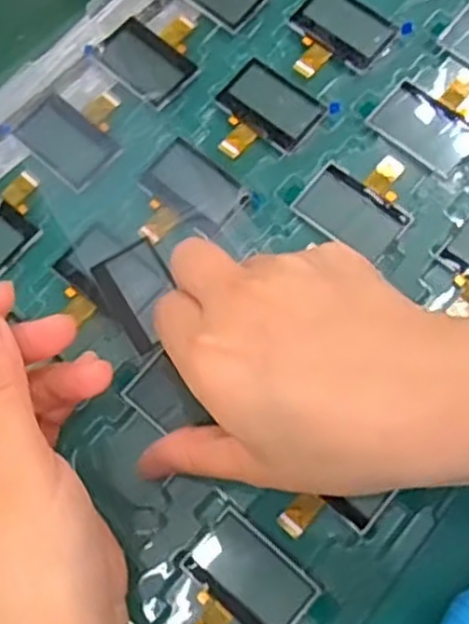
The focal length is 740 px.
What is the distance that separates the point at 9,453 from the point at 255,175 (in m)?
0.174

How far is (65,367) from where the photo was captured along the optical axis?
0.262 metres

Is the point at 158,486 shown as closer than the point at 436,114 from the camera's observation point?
Yes

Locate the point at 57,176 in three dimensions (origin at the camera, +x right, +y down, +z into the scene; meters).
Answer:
(-0.083, -0.063, 0.339)

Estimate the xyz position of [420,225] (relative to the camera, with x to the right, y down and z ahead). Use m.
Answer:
(0.081, -0.038, 0.332)

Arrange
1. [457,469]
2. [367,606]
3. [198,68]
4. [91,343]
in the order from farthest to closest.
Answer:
1. [198,68]
2. [91,343]
3. [367,606]
4. [457,469]

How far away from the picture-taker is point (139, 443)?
0.307 metres

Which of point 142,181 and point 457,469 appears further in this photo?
point 142,181

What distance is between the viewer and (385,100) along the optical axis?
349 mm

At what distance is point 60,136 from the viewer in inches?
13.58

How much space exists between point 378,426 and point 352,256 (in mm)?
64

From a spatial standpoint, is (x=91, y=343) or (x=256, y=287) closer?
(x=256, y=287)

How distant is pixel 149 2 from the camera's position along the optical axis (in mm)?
364

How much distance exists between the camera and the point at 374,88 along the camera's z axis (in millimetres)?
351

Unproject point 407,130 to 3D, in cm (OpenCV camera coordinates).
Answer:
(8.0, -8.4, 34.6)

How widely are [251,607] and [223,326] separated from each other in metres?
0.116

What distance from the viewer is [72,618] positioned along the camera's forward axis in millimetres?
223

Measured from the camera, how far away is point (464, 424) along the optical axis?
23.1cm

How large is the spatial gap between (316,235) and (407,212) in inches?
1.65

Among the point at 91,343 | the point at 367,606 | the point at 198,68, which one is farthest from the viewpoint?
the point at 198,68

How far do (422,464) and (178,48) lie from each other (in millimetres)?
231

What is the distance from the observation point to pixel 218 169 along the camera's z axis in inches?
13.36

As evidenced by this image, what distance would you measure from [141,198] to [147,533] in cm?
14.6
